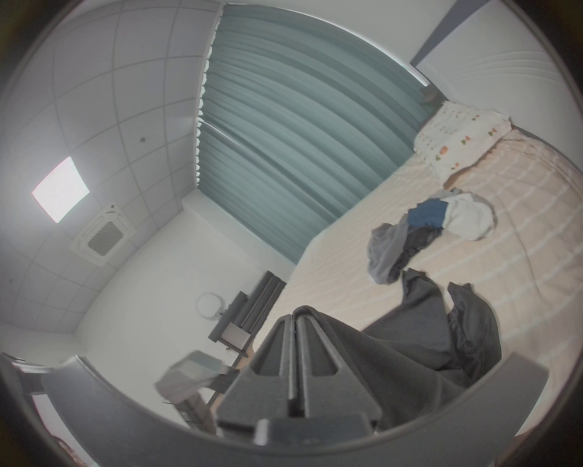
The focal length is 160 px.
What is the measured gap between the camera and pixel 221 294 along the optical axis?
2772 millimetres

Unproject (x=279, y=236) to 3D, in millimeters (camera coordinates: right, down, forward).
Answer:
(-212, 54, 2929)

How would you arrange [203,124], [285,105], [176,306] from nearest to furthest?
[285,105] < [203,124] < [176,306]

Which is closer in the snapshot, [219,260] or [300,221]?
[300,221]

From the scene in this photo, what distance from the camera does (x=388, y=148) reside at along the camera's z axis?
1215 millimetres

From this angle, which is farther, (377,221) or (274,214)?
(274,214)

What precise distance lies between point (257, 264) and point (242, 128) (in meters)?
2.421

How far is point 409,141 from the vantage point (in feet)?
3.541

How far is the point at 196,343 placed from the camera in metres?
2.206

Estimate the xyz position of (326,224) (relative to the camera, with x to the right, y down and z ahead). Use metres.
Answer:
(0.507, -0.128, 2.218)

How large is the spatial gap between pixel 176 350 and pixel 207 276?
1534 millimetres

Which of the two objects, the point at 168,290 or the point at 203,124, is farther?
the point at 168,290

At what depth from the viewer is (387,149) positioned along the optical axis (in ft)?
4.020

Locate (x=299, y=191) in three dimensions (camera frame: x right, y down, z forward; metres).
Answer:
(0.112, -0.562, 2.049)

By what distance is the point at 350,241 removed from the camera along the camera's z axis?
41.53 inches

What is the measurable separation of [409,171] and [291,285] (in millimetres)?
1385

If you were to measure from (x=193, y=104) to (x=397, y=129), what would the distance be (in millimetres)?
2575

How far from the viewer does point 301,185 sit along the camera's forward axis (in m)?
1.966

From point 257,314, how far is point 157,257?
7.502 ft

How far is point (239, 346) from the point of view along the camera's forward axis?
2403 millimetres

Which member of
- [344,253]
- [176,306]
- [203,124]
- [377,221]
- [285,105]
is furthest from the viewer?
[176,306]

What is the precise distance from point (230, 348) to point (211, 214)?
265.5 cm

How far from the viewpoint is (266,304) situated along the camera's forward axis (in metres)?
2.787
